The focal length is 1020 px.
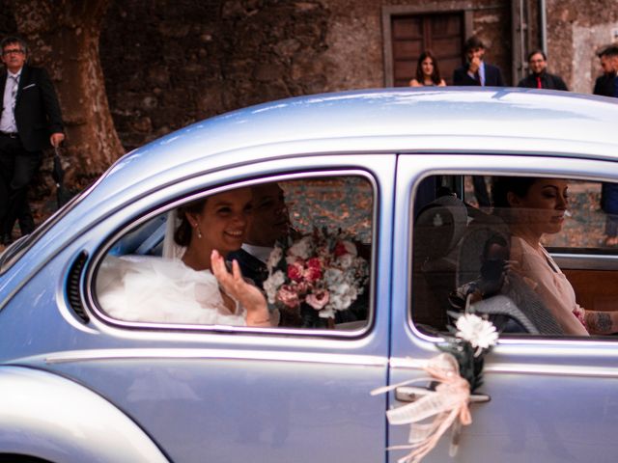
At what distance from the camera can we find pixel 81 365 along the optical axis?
110 inches

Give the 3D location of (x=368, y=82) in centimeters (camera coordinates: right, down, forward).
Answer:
(91, -230, 1576)

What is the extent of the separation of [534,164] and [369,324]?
1.98ft

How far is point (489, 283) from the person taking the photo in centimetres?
301

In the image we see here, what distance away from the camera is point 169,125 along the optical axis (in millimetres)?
15992

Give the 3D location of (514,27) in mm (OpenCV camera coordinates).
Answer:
(3041, -3027, 15164)

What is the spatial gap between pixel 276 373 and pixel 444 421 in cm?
45

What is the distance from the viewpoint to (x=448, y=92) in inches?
129

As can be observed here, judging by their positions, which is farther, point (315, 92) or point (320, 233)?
point (315, 92)

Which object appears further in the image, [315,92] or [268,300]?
[315,92]

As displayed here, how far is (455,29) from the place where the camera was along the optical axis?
51.9 feet

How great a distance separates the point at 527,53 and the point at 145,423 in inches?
526

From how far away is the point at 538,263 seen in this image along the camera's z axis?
3252 millimetres

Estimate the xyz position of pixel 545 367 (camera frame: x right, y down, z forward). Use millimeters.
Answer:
(606, 348, 2625)

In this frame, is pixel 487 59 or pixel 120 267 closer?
pixel 120 267

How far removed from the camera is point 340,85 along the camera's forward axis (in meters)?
15.6

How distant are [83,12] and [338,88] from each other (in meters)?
4.68

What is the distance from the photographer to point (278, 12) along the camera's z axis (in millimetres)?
15594

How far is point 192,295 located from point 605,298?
1.54 meters

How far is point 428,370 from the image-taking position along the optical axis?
2650 millimetres

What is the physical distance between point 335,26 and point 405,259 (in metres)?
13.3
